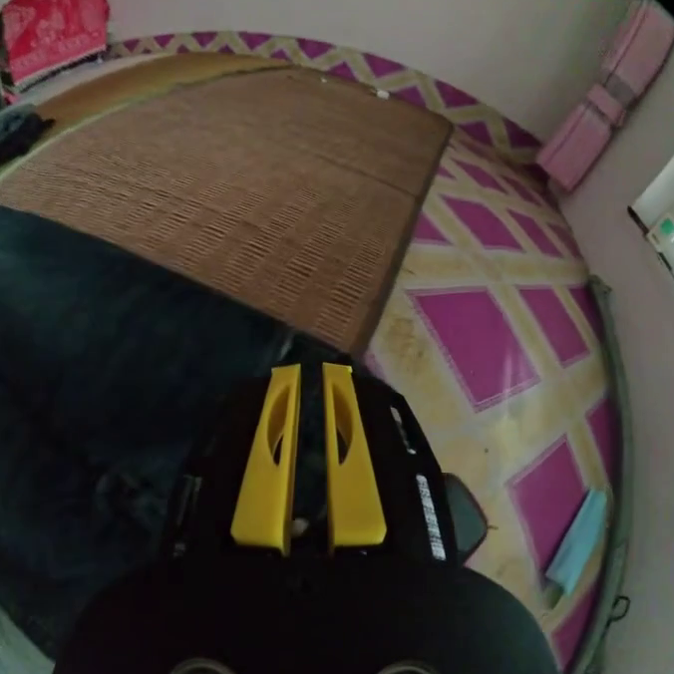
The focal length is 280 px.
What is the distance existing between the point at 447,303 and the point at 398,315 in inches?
4.46

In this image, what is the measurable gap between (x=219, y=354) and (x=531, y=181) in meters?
1.780

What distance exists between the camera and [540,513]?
0.326 meters

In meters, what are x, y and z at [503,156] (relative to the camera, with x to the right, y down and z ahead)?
(0.982, -1.078, 1.337)

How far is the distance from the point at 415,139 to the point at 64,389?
1.241m

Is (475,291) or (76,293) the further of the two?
(475,291)

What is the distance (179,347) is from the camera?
28.2 cm

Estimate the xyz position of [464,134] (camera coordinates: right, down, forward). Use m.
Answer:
(0.733, -1.163, 1.312)

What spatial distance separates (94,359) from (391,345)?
0.379 metres

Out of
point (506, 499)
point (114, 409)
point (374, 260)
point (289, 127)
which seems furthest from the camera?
point (289, 127)

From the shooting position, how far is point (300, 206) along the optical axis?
0.494 m

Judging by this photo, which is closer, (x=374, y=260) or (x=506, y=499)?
(x=506, y=499)

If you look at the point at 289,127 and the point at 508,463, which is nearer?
the point at 508,463

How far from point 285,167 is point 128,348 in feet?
1.658

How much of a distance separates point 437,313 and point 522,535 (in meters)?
0.375

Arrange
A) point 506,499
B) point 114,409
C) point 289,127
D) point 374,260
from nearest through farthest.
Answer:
point 114,409 < point 506,499 < point 374,260 < point 289,127

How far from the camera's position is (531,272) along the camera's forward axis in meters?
0.657

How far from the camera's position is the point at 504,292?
55.6 centimetres

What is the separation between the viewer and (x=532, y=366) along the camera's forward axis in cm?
47.2

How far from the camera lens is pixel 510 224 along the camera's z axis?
2.542 feet

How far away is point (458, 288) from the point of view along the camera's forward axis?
507 millimetres

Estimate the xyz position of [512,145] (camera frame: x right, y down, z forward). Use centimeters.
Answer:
(110.0, -120.8, 135.8)

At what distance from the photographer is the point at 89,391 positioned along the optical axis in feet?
0.748
